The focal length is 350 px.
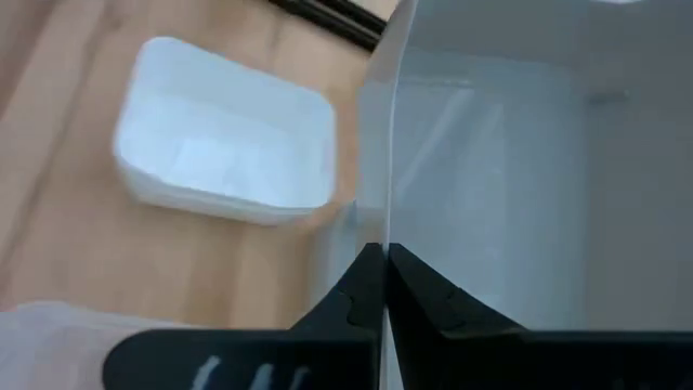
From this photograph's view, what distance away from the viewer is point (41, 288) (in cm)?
29.3

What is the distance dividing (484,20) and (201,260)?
331mm

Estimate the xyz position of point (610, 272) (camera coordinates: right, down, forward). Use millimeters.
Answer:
(147, 43, 195)

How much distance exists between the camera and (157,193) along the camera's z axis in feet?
1.072

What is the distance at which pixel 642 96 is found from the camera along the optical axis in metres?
0.190

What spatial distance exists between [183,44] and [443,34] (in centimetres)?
25.0

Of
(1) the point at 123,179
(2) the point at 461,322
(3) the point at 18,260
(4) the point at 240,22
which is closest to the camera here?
(2) the point at 461,322

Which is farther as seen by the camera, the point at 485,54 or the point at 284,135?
the point at 284,135

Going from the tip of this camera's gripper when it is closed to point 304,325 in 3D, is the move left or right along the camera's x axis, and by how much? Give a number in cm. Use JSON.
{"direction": "left", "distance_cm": 1.8}

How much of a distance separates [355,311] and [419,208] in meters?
0.118

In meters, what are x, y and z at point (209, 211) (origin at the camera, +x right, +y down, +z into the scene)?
(-0.148, 0.016, 0.374)

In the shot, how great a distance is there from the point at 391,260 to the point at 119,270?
1.078 ft

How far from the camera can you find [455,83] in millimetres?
183

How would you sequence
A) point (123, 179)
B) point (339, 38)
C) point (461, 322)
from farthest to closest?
point (339, 38), point (123, 179), point (461, 322)

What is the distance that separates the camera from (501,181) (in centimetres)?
19.2

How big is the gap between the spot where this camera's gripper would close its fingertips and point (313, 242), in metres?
0.335

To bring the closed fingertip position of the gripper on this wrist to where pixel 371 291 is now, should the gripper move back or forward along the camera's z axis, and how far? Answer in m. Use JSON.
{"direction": "back", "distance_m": 0.038}

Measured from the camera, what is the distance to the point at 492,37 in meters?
0.175

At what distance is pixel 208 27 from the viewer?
46.1cm

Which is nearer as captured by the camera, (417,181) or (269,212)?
(417,181)

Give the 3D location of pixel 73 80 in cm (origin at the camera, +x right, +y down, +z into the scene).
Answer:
(-28.2, -11.9, 35.6)

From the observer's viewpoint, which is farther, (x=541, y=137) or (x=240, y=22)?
(x=240, y=22)

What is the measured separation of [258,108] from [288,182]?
0.279 ft

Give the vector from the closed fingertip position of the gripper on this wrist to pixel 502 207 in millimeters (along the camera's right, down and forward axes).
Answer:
(74, -12, 82)

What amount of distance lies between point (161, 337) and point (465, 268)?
170mm

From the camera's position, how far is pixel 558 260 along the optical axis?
19.9cm

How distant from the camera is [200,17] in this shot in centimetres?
46.0
